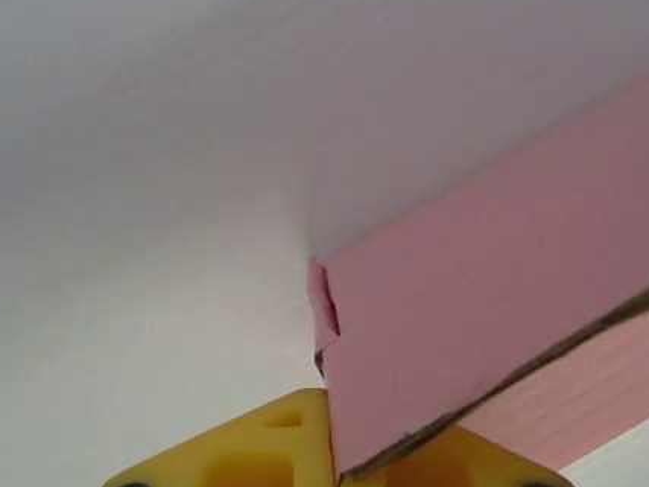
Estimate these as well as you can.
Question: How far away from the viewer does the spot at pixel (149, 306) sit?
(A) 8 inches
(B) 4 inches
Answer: (A) 8 inches

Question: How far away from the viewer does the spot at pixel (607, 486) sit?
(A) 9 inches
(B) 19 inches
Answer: (A) 9 inches

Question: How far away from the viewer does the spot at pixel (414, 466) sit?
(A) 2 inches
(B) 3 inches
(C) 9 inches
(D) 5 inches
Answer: (B) 3 inches

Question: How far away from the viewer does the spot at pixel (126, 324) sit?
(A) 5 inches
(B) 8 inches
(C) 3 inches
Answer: (B) 8 inches

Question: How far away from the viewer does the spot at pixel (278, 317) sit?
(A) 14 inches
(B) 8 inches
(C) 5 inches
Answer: (B) 8 inches

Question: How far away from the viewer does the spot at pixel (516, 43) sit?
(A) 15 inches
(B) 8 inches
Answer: (B) 8 inches

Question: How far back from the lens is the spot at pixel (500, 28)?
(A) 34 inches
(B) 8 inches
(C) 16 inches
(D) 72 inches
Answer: (B) 8 inches

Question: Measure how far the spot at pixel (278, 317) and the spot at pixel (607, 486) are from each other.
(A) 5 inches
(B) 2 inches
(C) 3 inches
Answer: (A) 5 inches

